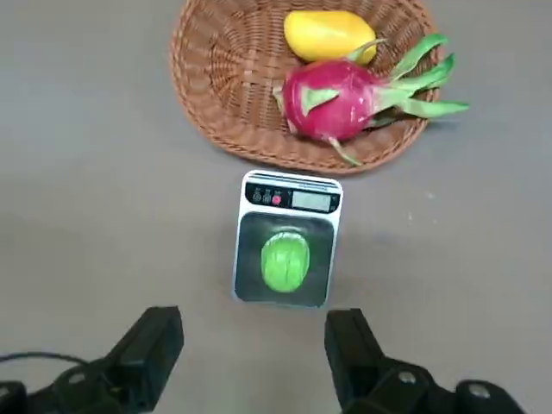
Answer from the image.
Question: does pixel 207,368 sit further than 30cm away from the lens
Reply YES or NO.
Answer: YES.

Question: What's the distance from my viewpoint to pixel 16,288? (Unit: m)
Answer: 0.557m.

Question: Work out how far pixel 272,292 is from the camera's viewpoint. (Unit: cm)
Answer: 50.6cm.

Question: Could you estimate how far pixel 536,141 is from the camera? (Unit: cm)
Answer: 47.2cm.

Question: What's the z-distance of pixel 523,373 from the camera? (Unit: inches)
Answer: 20.7in.

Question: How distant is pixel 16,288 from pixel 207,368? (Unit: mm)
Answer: 349mm.

